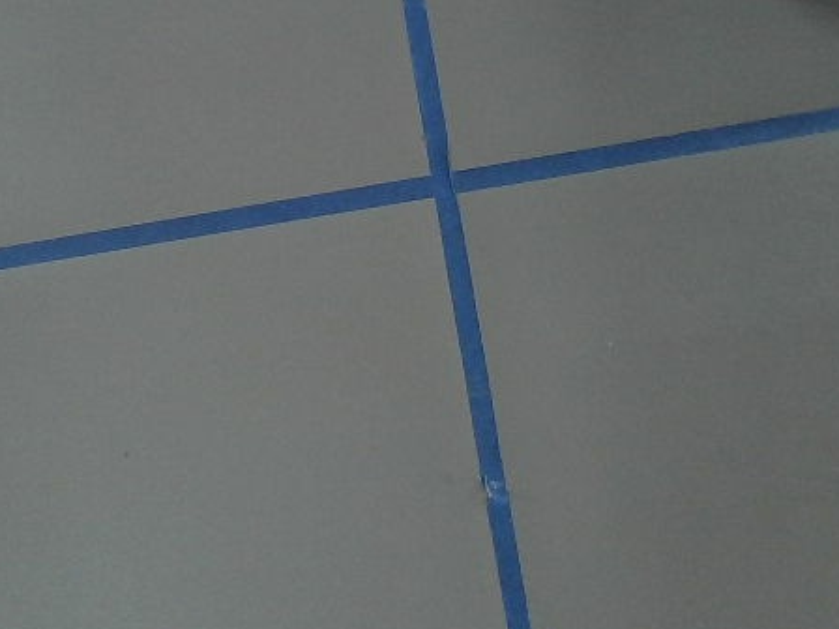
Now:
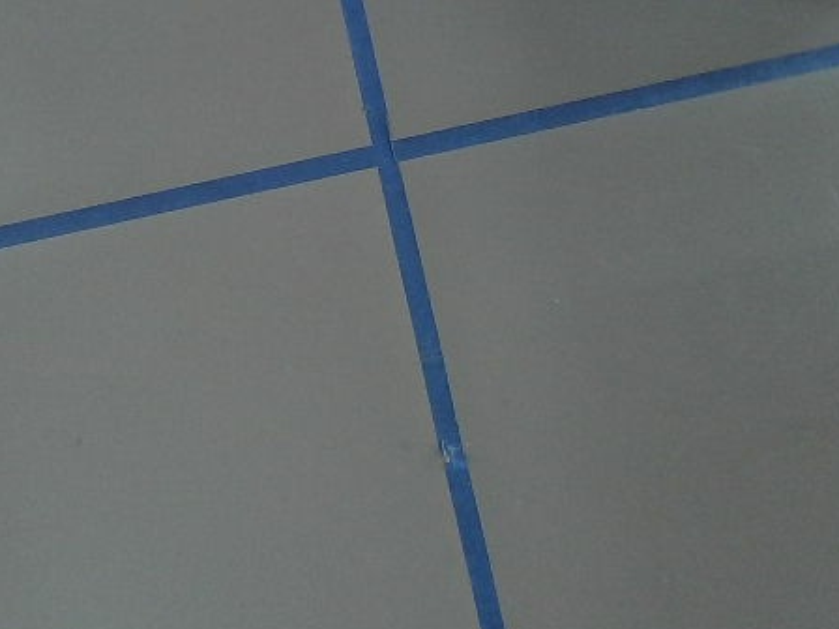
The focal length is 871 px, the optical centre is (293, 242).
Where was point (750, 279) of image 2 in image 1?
[808, 332]
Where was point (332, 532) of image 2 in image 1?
[371, 558]
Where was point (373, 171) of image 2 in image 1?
[430, 201]
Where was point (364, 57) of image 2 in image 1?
[428, 84]
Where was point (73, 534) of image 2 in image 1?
[118, 544]
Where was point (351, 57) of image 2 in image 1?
[414, 84]
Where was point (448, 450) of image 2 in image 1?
[491, 485]
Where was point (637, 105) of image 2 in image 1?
[706, 148]
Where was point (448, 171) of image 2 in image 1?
[507, 206]
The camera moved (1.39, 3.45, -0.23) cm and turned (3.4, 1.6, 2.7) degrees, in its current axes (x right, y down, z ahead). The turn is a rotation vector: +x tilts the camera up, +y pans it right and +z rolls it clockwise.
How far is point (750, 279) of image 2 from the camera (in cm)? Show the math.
Same point in image 1: (808, 332)
Lens distortion: small
Corrected for the turn = (808, 332) rotated by (-3.4, -1.6, -2.7) degrees = (784, 359)
Disparity in y = 359 - 279 = 80 px
Pixels from centre = 359 - 242 = 117 px
Depth = (focal length * move down - pixels from centre * move ahead) / disparity = (871 * 3.45 - 117 * (-0.23)) / 80 = (3004.95 - (-26.91)) / 80 = 3031.86 / 80 = 37.9 cm
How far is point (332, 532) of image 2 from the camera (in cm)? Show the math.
Same point in image 1: (371, 558)
Lens distortion: small
Corrected for the turn = (371, 558) rotated by (-3.4, -1.6, -2.7) degrees = (364, 613)
Disparity in y = 613 - 532 = 81 px
Pixels from centre = 613 - 242 = 371 px
Depth = (focal length * move down - pixels from centre * move ahead) / disparity = (871 * 3.45 - 371 * (-0.23)) / 81 = (3004.95 - (-85.33)) / 81 = 3090.28 / 81 = 38.2 cm
